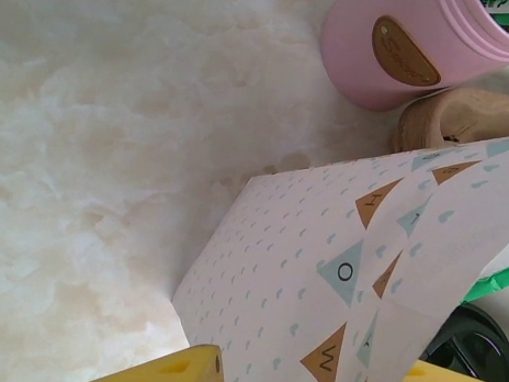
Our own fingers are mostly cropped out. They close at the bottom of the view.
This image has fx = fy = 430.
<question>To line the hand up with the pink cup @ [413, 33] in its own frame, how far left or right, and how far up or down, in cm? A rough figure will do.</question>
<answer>The gripper should go 7 centimetres to the right and 5 centimetres up.</answer>
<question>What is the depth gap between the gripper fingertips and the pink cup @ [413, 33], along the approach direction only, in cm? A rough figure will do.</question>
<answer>21 centimetres from the fingertips.</answer>
